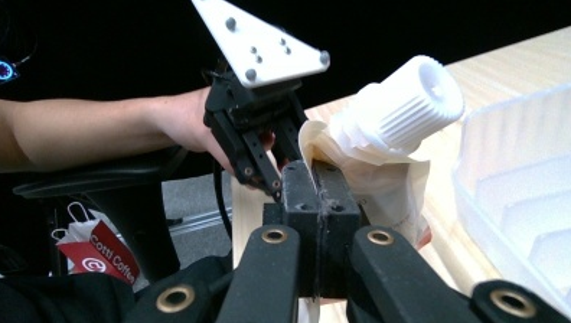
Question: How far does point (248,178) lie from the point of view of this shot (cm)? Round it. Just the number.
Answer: 23

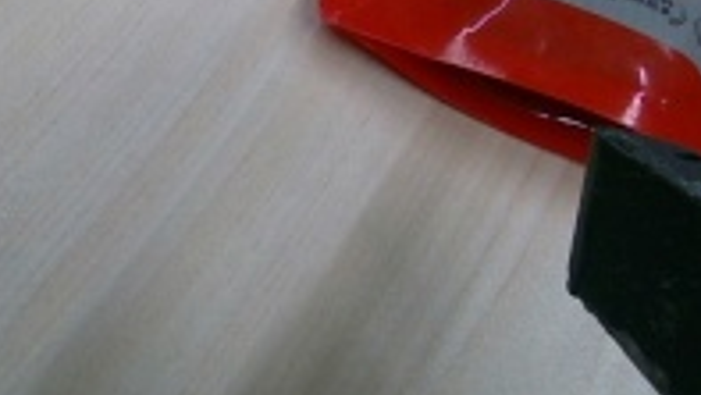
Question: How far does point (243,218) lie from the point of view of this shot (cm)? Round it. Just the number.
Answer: 14

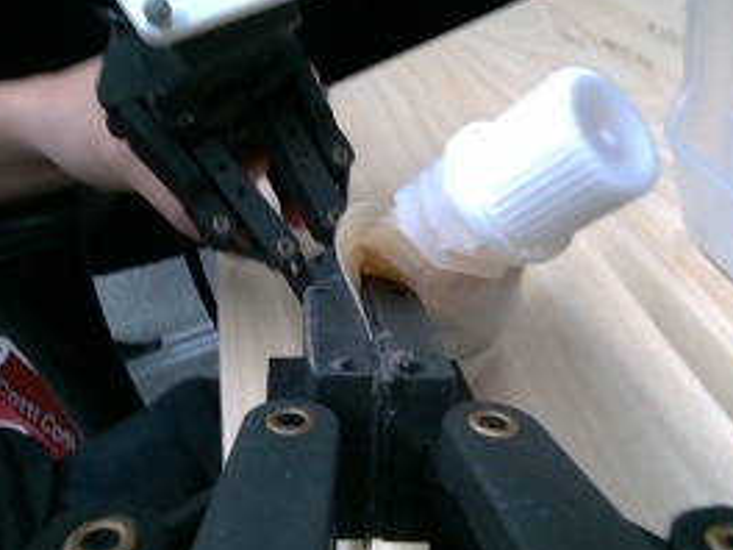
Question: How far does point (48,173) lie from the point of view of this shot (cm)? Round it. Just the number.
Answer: 32

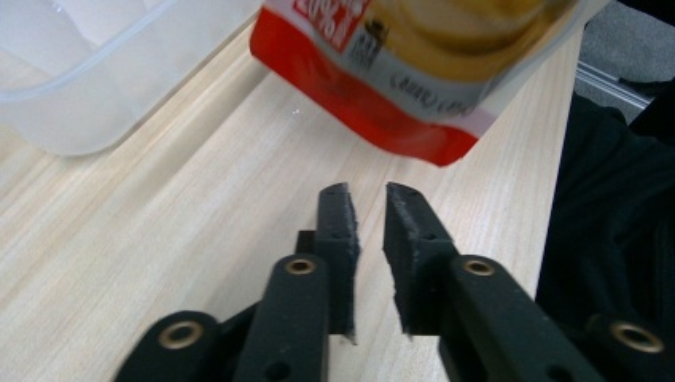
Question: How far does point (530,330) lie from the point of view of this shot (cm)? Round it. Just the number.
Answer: 5

